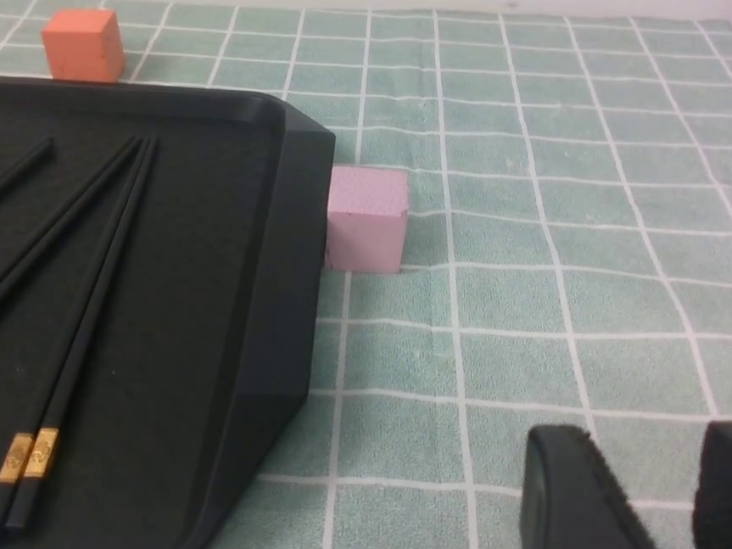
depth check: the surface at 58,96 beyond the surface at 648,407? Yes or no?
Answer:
yes
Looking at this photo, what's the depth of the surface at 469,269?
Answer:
around 36.6 cm
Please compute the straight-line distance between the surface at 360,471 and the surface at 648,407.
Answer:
around 11.6 cm
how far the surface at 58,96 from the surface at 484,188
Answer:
around 25.9 cm
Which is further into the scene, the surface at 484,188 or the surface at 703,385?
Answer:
the surface at 484,188
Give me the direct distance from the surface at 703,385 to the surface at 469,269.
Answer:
around 11.1 cm
